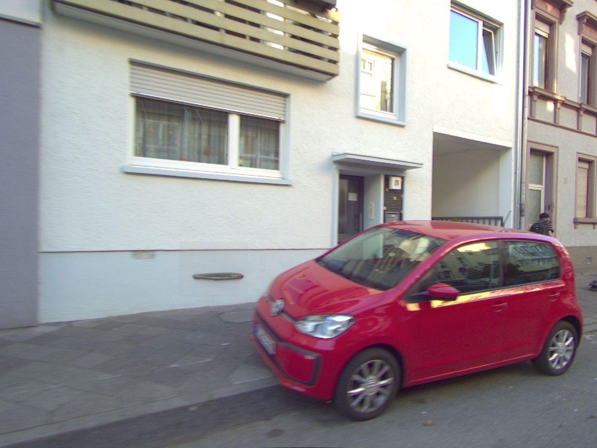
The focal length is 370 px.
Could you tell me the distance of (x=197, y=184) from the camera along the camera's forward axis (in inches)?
218

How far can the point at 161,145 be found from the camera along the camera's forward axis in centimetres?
570

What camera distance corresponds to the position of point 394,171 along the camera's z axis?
7.44 metres

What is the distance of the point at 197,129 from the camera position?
599 centimetres

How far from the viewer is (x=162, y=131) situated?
574 cm

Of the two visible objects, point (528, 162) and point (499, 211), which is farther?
point (528, 162)

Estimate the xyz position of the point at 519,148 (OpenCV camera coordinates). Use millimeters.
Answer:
(5712, -1867, 9386)

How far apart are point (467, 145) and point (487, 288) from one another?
6.81 meters

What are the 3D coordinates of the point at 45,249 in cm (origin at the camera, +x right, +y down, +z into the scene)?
(-314, 31, 463)

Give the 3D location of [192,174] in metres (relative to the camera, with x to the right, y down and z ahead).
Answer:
(-1.55, -0.69, 5.43)

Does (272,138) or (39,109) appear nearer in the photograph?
(39,109)

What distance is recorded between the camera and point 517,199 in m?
9.48

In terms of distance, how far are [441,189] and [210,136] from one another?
7821 millimetres

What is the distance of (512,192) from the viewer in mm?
9353

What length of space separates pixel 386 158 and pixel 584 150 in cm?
869

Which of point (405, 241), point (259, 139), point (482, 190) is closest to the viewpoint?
point (405, 241)

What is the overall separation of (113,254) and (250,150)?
273 cm

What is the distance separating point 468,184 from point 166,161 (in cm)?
842

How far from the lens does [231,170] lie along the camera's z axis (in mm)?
5913

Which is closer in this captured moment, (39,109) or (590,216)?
(39,109)

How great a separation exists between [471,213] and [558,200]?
9.21 ft

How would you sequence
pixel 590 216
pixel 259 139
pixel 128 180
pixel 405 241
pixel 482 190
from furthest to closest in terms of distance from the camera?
pixel 590 216
pixel 482 190
pixel 259 139
pixel 128 180
pixel 405 241

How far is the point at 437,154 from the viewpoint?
11.4 metres
